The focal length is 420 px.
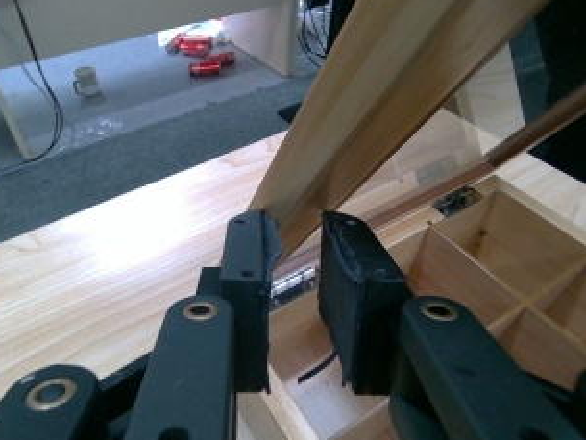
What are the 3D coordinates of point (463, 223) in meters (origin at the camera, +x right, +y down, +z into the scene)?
(0.118, 0.003, 0.300)

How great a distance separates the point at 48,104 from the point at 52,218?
721 mm

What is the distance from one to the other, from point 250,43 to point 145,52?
21.49 inches

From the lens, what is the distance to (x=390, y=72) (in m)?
0.073

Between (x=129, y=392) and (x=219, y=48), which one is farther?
(x=219, y=48)

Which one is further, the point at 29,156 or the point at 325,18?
the point at 325,18

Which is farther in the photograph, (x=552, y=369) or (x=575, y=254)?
(x=575, y=254)

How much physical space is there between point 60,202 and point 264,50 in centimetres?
122.3

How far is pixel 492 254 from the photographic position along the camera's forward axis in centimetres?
32.4

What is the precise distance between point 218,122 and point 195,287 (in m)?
1.435

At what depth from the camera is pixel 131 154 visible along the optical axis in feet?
4.845

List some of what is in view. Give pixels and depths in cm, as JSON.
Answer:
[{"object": "lid", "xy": [387, 79], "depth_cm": 7.4}]

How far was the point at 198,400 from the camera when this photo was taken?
0.051 meters

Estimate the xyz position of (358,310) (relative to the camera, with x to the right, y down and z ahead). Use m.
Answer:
(0.012, 0.017, 0.077)

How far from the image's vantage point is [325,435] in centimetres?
24.4

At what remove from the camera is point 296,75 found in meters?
1.974

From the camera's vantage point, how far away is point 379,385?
81mm

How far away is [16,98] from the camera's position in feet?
5.558
